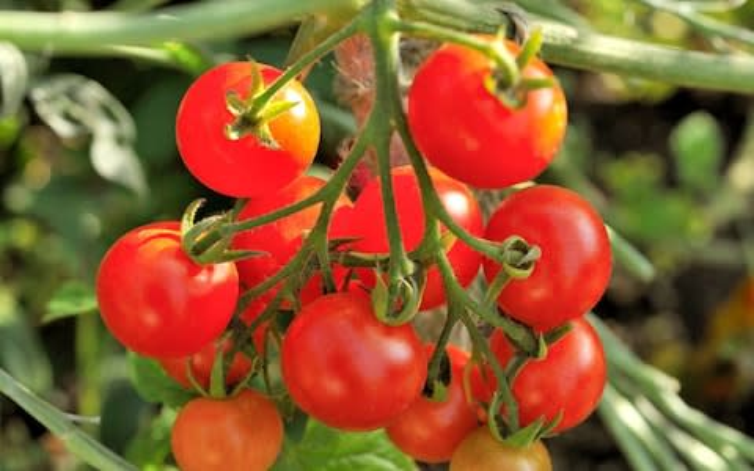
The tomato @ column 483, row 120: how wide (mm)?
28
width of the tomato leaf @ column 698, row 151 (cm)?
2.0
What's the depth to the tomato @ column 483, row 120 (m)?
0.381
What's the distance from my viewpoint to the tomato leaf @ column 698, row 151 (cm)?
83.2
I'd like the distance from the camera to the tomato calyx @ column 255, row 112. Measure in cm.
40.1
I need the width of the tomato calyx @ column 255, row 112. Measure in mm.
14
